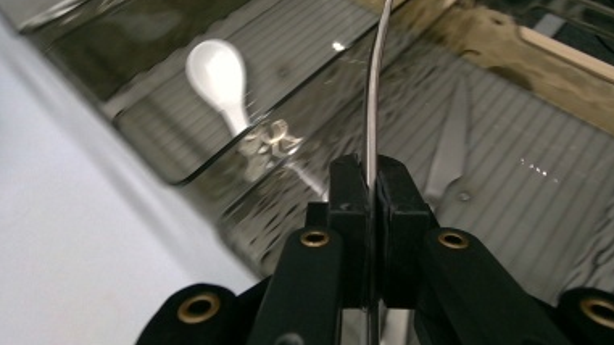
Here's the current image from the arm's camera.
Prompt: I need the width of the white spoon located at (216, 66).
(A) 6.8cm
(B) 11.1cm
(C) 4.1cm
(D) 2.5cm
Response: (C)

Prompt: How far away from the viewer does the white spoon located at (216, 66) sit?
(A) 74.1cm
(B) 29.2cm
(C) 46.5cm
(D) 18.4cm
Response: (B)

